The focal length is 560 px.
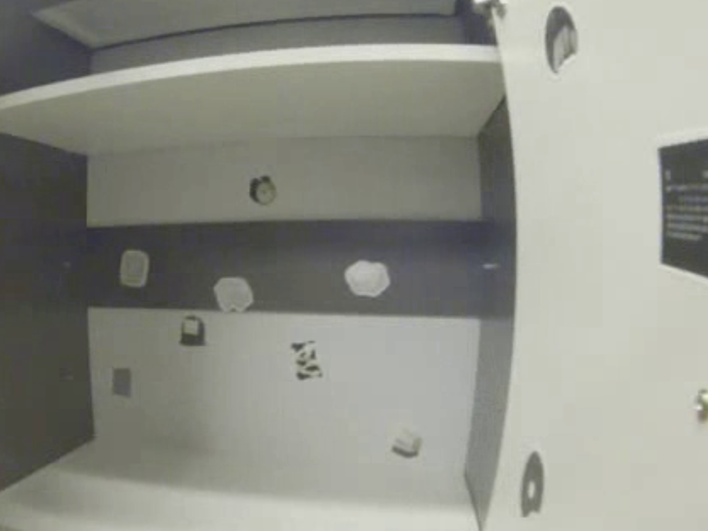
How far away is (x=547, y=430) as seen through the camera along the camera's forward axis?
0.904ft

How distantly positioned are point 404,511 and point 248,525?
16.5 centimetres

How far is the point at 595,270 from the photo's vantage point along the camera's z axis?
0.765 ft

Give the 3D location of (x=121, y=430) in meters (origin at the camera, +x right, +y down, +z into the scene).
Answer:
(-0.325, 0.265, 0.685)

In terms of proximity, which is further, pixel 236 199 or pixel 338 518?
pixel 236 199

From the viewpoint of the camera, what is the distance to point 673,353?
155 millimetres

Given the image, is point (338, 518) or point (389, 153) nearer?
point (338, 518)

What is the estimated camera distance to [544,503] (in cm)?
25.5

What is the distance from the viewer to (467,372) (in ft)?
2.073

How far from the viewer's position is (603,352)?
0.216 meters

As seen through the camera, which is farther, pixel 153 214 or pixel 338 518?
pixel 153 214

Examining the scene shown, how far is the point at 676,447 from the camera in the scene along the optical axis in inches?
5.57

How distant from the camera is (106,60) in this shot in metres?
0.701

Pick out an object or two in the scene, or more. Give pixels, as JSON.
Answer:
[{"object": "dark printed label", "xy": [695, 207]}]

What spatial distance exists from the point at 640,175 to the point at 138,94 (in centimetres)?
43.2

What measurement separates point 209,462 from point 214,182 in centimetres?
41.3

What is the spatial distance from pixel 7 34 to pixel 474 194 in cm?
60.3

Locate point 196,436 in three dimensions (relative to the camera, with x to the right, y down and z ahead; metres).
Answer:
(-0.207, 0.262, 0.671)
